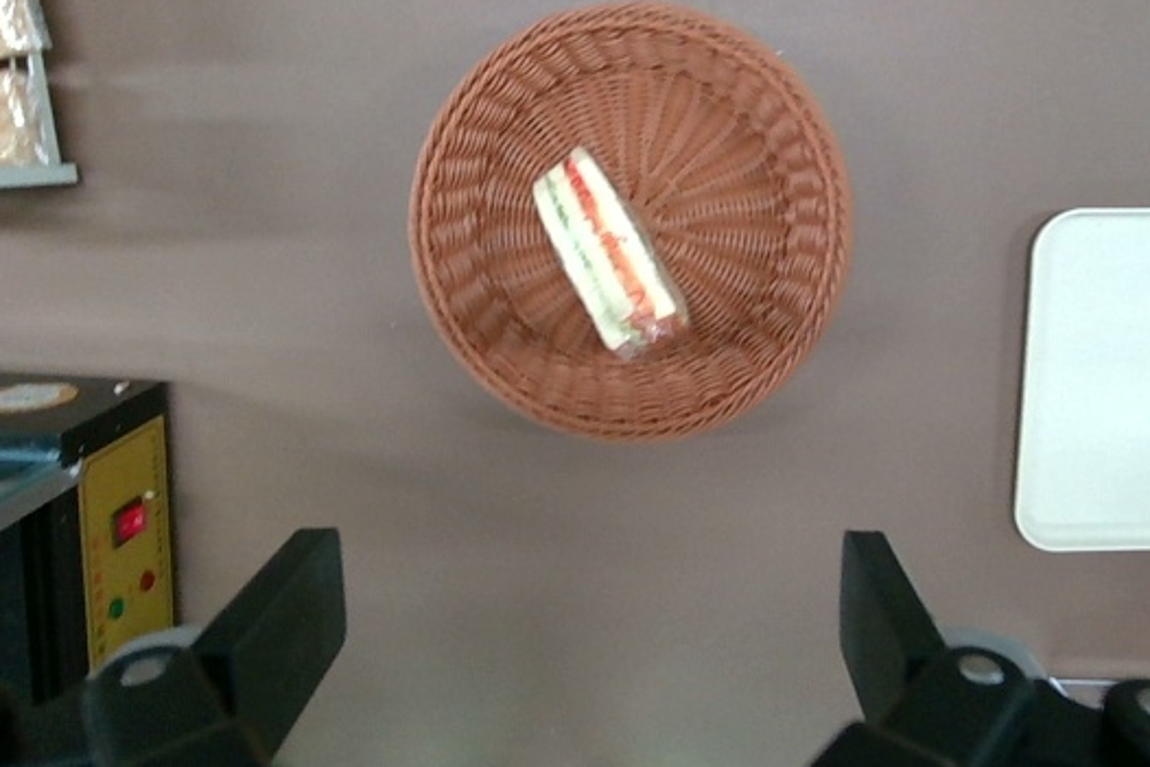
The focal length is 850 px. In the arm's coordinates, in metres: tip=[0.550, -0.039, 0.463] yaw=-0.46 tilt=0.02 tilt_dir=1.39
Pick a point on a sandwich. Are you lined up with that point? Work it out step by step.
Sandwich: at (606, 254)
Where the gripper would land: (642, 274)
Gap right in the image ≈ -0.022 m
Gap up in the image ≈ 0.011 m
Image right, in the arm's axes = (cos(yaw), sin(yaw)) = (cos(-0.46), sin(-0.46)) = (0.896, -0.444)
Image up, in the arm's axes = (-sin(yaw), cos(yaw)) = (0.444, 0.896)
Move = gap right × image right + gap up × image up = -0.022 × (0.896, -0.444) + 0.011 × (0.444, 0.896) = (-0.015, 0.020) m
New position = tip + move = (0.550, -0.039) + (-0.015, 0.020) = (0.535, -0.019) m
Length of the move = √((-0.015)² + 0.020²) = 0.025 m
Lined up (within 0.02 m)? 0.025 ≥ 0.02, so no
